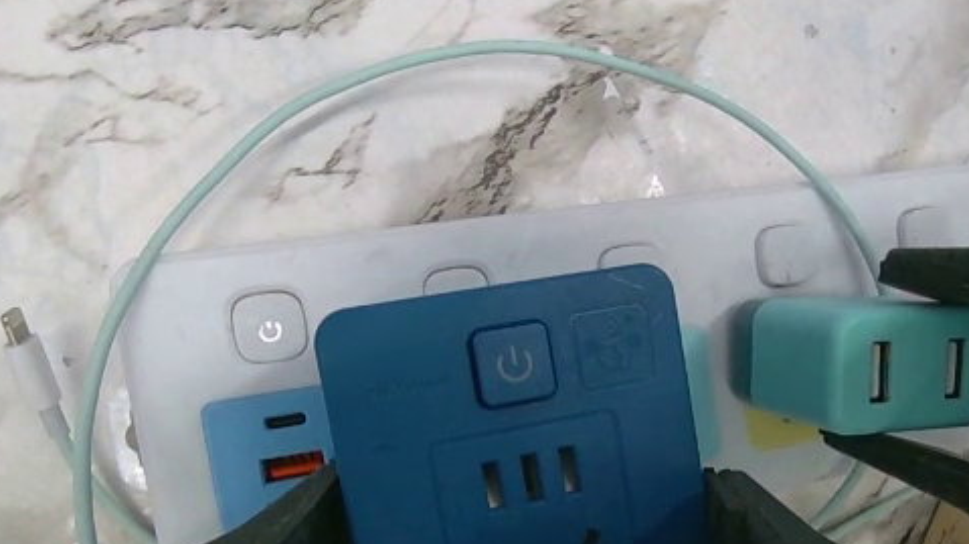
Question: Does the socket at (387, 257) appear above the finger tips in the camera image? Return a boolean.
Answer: true

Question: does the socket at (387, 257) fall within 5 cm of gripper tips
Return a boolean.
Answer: false

